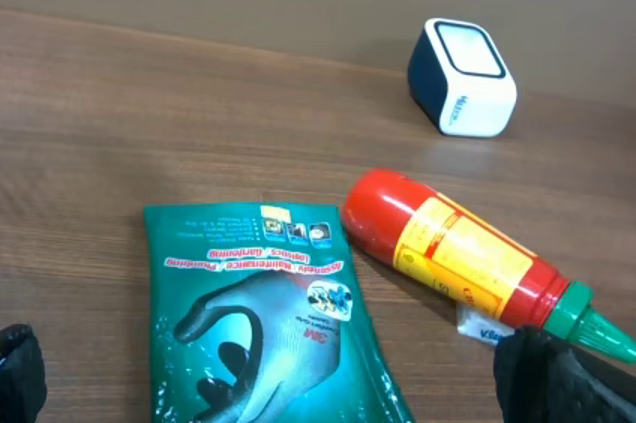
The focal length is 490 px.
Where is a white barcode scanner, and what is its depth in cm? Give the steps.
Location: (461, 80)
Edges: (408, 72), (515, 84)
Size in the image = √((515 - 408)² + (84 - 72)²) = 108 px
Actual size ≈ 11.9 cm
Distance = focal length · actual size / size in the image = 490 · 11.9 / 108 = 54.0 cm
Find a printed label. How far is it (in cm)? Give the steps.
Location: (453, 254)
Edges: (408, 224), (514, 290)
Size in the image = √((514 - 408)² + (290 - 224)²) = 125 px
Actual size ≈ 7.2 cm
Distance = focal length · actual size / size in the image = 490 · 7.2 / 125 = 28.2 cm
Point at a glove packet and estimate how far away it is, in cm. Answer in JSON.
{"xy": [270, 377], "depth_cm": 24.4}
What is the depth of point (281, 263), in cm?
30.9
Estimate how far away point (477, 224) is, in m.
0.304
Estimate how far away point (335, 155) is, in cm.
45.5
